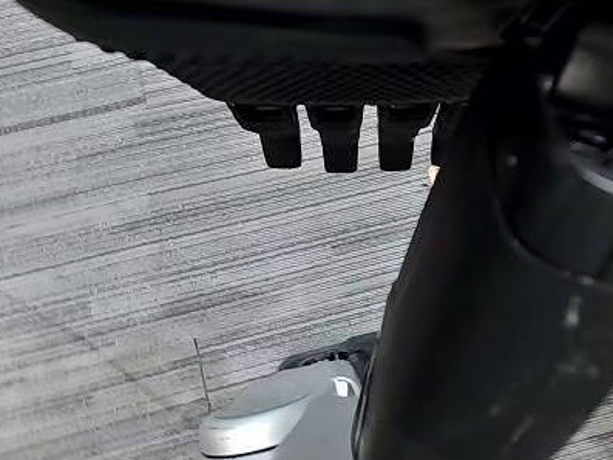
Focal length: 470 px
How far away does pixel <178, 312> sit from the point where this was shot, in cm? 64.8 cm.
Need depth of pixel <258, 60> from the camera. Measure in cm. 7.2 cm.
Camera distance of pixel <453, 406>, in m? 0.068 m.
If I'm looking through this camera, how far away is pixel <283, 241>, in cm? 64.8 cm.
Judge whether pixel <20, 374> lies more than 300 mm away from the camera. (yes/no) Yes.
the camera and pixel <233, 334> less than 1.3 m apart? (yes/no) Yes.
